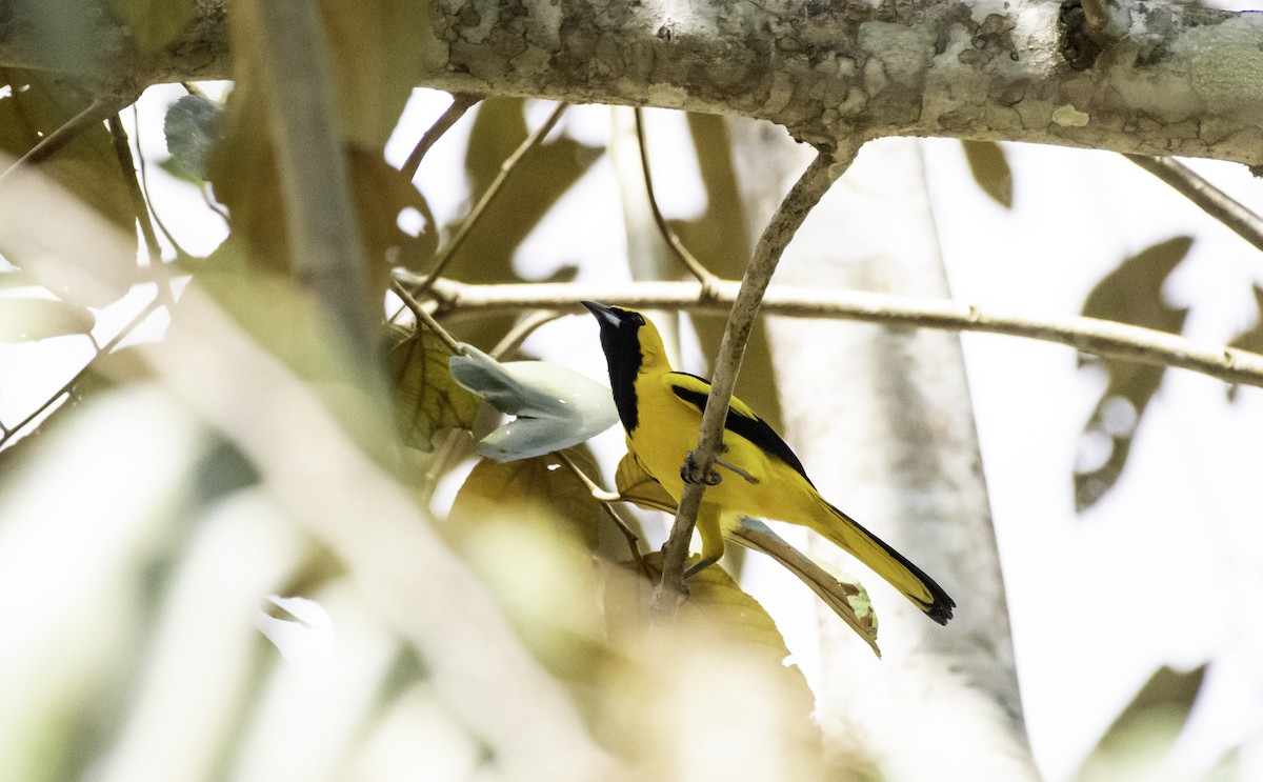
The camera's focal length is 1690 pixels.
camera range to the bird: 729 millimetres
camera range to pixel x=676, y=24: 571 millimetres
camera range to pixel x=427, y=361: 621 millimetres
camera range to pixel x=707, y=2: 574 millimetres
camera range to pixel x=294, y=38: 363 millimetres
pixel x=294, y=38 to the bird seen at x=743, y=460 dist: 399 millimetres
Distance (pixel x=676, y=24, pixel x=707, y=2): 14 millimetres
